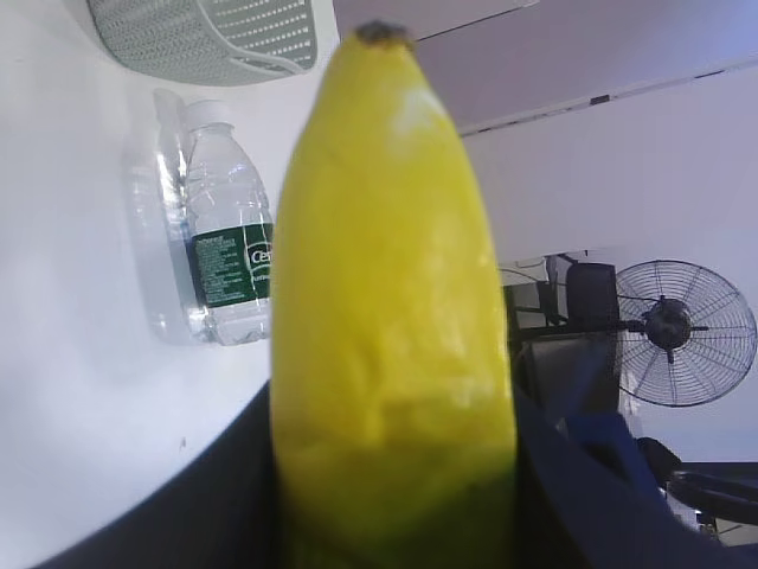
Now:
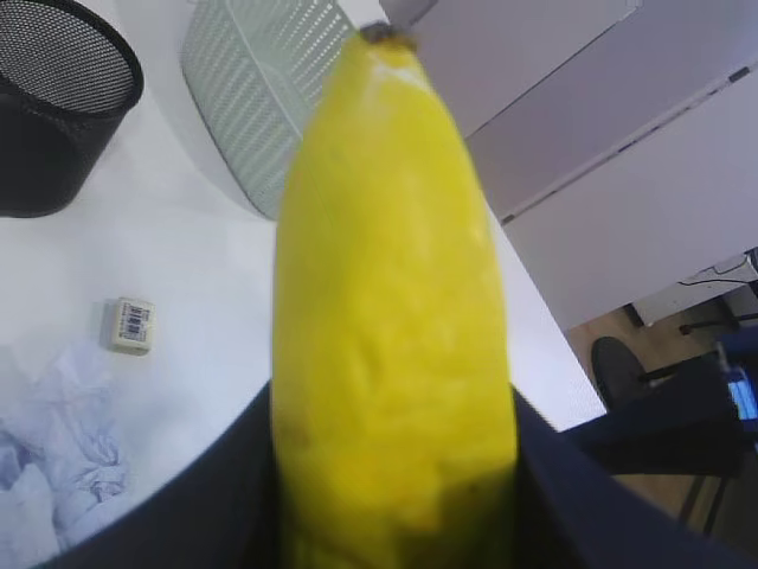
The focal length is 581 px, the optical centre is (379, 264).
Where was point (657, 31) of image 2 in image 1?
[546, 30]
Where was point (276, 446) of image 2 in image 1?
on the gripper
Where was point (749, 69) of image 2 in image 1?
[610, 97]
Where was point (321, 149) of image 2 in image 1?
moved
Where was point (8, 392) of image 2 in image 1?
out of view
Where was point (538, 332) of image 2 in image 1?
hidden
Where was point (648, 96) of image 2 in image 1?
[519, 88]
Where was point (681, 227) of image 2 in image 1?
[506, 216]
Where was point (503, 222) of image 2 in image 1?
hidden
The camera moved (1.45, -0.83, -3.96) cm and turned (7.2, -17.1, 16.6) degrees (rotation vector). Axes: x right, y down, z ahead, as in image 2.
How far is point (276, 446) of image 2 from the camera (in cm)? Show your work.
In image 1: it moves with the camera, so can't triangulate
Depth by eye ≈ 8.8 cm
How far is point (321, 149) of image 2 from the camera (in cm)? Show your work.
In image 1: it moved, so can't triangulate
Depth by eye ≈ 8.4 cm
